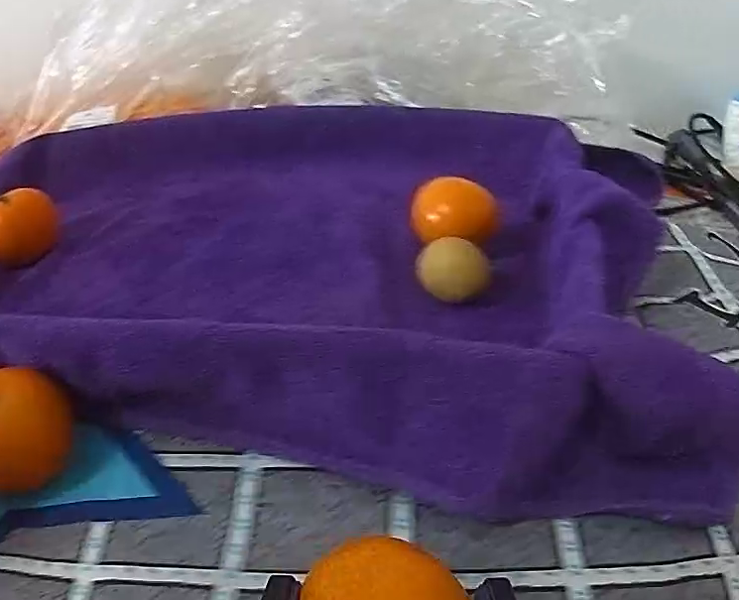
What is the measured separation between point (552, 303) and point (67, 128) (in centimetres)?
36.9

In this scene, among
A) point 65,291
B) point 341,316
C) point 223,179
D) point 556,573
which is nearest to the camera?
point 556,573

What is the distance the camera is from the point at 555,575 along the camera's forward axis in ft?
0.426

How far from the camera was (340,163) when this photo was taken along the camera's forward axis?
32.5cm

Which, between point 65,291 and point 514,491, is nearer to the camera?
point 514,491

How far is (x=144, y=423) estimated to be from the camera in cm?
17.6

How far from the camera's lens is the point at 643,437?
5.40 inches

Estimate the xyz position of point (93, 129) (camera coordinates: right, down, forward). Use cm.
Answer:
(-17.3, -11.7, 35.4)

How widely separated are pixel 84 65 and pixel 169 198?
19.6cm

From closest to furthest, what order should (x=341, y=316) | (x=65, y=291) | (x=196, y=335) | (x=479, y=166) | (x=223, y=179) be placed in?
(x=196, y=335) < (x=341, y=316) < (x=65, y=291) < (x=479, y=166) < (x=223, y=179)

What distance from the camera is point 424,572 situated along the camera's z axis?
0.325 feet

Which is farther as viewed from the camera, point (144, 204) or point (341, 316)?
point (144, 204)

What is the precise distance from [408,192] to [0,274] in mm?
207

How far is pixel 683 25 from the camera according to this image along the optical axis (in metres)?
0.416

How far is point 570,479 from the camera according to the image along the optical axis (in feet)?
0.466

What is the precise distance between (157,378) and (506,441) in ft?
0.319

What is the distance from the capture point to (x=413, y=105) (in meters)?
0.348

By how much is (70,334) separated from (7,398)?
27 millimetres

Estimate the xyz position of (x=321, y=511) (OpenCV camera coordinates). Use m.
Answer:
(-0.013, 0.054, 0.152)

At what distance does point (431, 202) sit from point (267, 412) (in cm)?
11.5

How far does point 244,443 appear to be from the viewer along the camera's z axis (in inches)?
6.64

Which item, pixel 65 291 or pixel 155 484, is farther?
pixel 65 291

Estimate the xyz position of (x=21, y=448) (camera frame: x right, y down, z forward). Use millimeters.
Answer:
(-101, 38, 153)
